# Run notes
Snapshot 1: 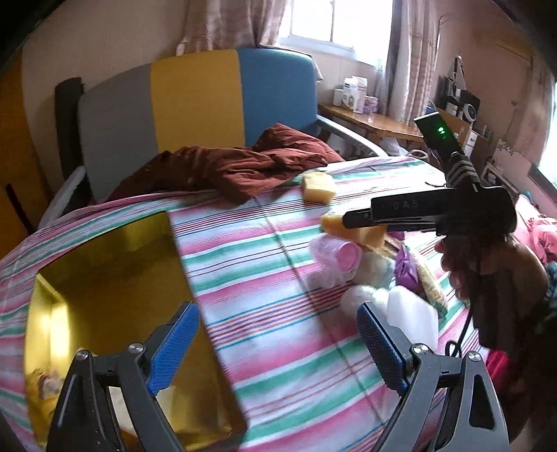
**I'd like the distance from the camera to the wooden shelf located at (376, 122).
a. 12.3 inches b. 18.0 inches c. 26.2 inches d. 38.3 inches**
d. 38.3 inches

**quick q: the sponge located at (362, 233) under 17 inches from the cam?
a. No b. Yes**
b. Yes

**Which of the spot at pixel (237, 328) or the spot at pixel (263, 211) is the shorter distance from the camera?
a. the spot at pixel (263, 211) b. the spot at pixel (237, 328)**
b. the spot at pixel (237, 328)

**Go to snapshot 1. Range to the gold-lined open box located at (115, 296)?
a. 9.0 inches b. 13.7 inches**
a. 9.0 inches

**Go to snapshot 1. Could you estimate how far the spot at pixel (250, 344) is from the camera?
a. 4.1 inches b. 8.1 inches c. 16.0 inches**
b. 8.1 inches

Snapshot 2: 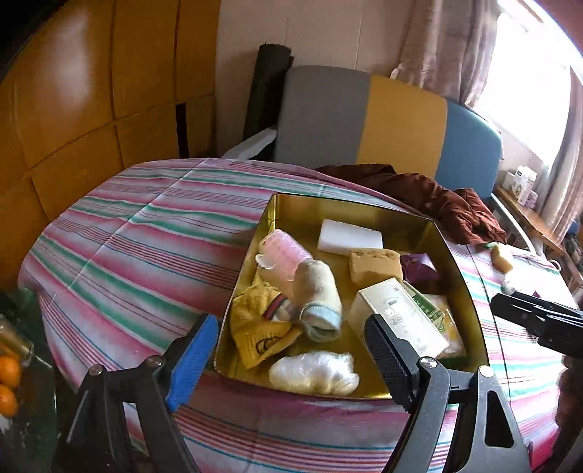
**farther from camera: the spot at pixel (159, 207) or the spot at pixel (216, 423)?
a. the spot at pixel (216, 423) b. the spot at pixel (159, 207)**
b. the spot at pixel (159, 207)

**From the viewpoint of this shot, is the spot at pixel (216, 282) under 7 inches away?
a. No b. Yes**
a. No

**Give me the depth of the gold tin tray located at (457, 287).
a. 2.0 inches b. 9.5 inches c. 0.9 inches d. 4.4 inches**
b. 9.5 inches

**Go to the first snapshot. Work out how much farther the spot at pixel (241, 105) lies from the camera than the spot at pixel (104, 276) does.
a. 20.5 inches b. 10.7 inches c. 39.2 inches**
a. 20.5 inches

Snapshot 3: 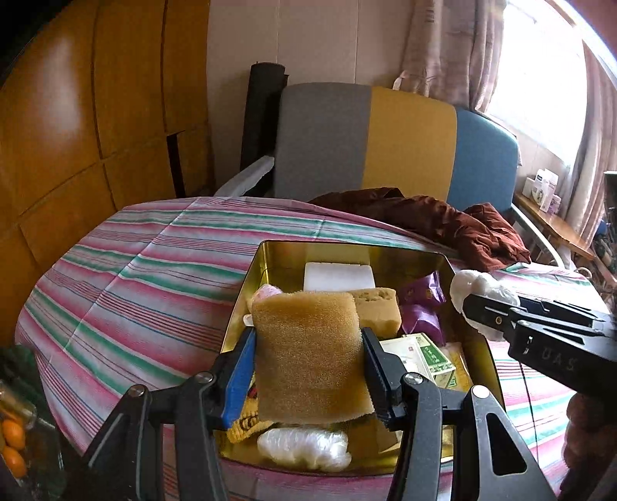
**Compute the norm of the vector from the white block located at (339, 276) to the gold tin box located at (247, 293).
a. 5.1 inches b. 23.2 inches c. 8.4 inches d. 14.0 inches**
a. 5.1 inches

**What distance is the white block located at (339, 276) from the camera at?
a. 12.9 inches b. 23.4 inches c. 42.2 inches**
a. 12.9 inches

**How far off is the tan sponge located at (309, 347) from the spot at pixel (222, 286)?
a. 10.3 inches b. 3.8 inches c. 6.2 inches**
a. 10.3 inches

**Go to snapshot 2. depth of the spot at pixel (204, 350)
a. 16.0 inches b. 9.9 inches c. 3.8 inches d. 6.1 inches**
c. 3.8 inches

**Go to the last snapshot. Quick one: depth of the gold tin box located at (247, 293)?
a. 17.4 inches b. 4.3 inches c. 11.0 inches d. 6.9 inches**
c. 11.0 inches

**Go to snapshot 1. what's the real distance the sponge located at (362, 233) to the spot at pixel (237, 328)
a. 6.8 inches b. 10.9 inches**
a. 6.8 inches

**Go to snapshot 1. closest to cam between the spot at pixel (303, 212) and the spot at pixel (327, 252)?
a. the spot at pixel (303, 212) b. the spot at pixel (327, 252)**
b. the spot at pixel (327, 252)

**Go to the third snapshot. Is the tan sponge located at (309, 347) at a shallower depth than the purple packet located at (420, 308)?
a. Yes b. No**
a. Yes

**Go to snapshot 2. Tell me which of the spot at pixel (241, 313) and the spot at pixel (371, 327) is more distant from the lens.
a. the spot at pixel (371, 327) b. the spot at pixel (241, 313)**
b. the spot at pixel (241, 313)

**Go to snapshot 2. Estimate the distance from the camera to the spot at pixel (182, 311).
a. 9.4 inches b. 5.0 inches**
a. 9.4 inches

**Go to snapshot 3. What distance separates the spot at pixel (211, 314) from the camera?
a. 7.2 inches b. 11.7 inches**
b. 11.7 inches

